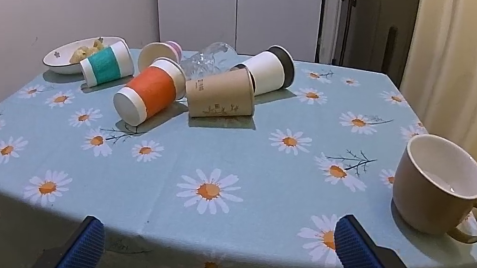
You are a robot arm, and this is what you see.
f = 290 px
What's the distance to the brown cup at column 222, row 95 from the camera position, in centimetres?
37.2cm.
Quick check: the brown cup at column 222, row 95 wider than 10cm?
No.
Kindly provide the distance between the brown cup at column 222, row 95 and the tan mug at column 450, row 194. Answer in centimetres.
29.1cm.
